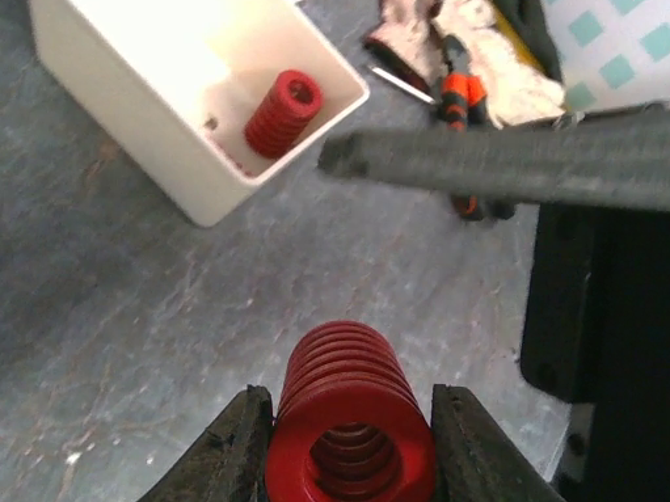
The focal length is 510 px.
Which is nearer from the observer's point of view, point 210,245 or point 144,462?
point 144,462

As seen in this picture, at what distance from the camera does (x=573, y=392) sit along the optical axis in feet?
0.380

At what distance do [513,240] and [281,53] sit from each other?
9.36 inches

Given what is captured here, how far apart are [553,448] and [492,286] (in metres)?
0.123

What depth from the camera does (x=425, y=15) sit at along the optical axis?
452mm

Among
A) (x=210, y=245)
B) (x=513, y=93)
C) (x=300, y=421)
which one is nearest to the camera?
(x=300, y=421)

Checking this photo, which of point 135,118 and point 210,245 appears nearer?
point 135,118

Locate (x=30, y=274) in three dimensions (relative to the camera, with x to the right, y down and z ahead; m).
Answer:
(-0.139, 0.011, 0.238)

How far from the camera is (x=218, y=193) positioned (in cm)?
24.8

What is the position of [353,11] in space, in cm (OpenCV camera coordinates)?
(1.6, -20.1, 42.9)

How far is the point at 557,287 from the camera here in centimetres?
12.2

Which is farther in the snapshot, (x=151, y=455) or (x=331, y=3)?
(x=331, y=3)

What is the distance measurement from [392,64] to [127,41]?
0.679 feet

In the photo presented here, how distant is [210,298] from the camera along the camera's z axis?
27.5 cm

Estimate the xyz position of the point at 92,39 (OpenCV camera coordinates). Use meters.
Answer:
(-0.107, -0.093, 0.230)

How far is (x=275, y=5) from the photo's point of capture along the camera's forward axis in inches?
11.45

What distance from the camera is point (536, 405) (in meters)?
0.359

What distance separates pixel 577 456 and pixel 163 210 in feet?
0.762

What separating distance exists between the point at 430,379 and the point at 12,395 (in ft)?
0.735

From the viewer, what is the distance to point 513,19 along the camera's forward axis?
527 mm

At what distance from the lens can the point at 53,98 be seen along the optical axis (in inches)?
10.86

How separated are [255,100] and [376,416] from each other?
0.284 metres

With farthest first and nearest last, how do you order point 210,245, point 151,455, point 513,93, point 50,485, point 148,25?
point 513,93 → point 148,25 → point 210,245 → point 151,455 → point 50,485
